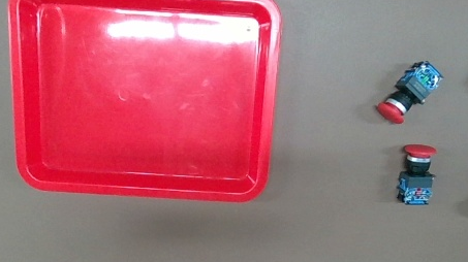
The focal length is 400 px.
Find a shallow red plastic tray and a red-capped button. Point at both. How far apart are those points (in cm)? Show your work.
Shallow red plastic tray: at (146, 82), depth ≈ 52.6 cm
Red-capped button: at (386, 109), depth ≈ 50.8 cm
Offset across the image ≈ 31.2 cm
Depth offset = 52.6 − 50.8 = 1.8 cm
Total distance = √(offset across the image² + depth offset²) = √(31.2² + 1.8²) = 31.3 cm
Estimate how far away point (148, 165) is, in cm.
55.2
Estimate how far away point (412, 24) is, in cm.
51.0
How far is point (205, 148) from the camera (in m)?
0.547
